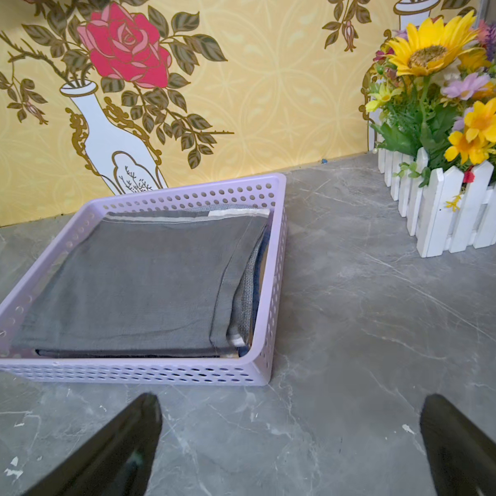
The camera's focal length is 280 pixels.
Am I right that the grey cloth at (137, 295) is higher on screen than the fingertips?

Yes

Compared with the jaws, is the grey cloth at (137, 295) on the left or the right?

Left

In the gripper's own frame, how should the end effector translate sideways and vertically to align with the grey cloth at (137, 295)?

17.4 centimetres left and 10.3 centimetres down

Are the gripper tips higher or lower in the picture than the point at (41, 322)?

Lower

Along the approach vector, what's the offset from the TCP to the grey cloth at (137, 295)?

Around 20.6 centimetres

